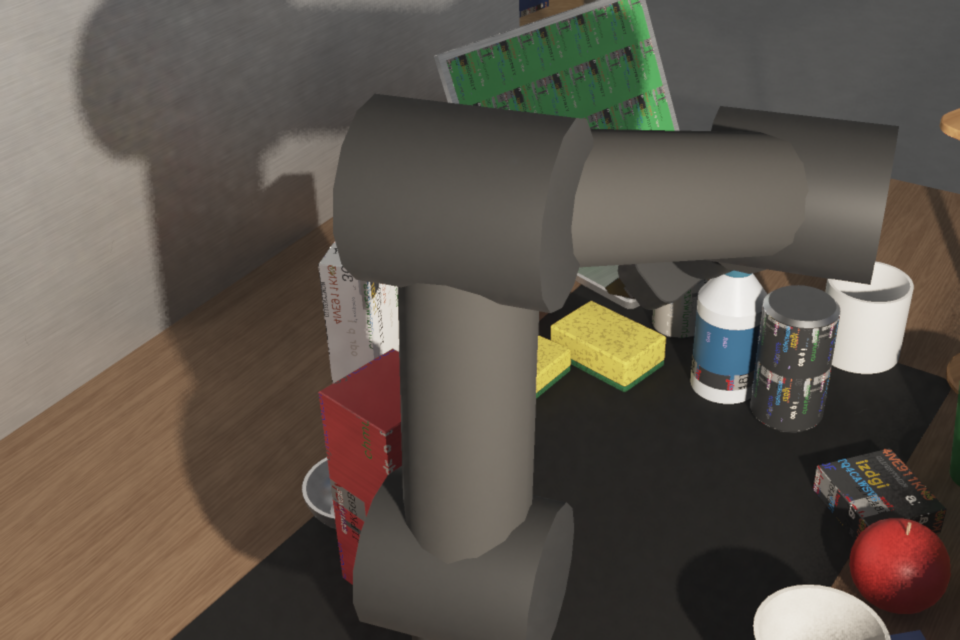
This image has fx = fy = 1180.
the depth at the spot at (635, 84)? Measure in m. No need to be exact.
1.51 metres
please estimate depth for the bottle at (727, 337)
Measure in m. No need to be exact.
1.07 metres
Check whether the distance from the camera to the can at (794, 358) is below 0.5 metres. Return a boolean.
false
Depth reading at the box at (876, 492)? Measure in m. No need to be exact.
0.96 metres
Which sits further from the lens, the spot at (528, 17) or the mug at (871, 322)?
the spot at (528, 17)
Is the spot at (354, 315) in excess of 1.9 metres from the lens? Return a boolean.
false
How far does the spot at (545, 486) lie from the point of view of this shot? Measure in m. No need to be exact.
1.02 metres
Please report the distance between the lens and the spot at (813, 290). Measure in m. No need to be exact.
1.05 metres
